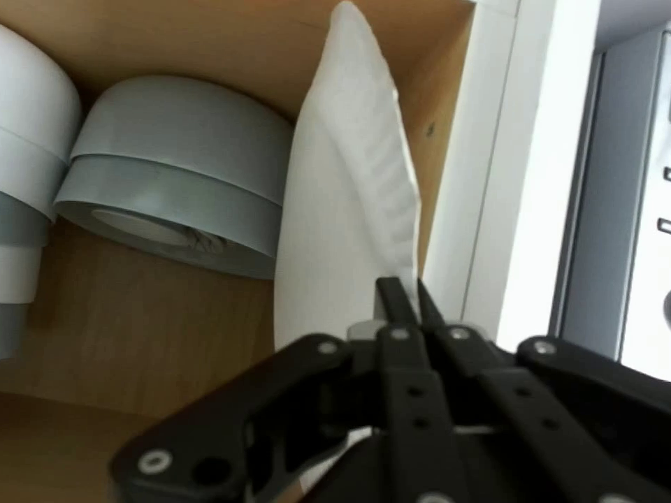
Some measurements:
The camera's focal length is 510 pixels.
(1) Who's farther from the camera here, point (395,298) or the white paper plate seen at (335,230)? Format: JSON
Solution: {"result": "white paper plate seen at (335,230)"}
(2) Compute the depth of point (355,189) in camera coordinates. Use m. Format: JSON
Solution: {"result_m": 0.189}
(3) Compared to point (535,79), how much farther from the lens is point (138,299)? Use m. Format: JSON
Solution: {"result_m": 0.286}
(4) Can you tell if point (144,171) is closer to the camera than point (245,484)? Format: JSON
Solution: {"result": false}
(5) Point (138,299) is how far from the white paper plate seen at (335,230)? Use m. Format: JSON
Solution: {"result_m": 0.333}
(6) From the camera, how far is point (65,210)? Use m. Format: JSON
Solution: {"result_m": 0.349}
(7) Point (65,210) and point (245,484): distance? Use m. Format: JSON
Solution: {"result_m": 0.321}
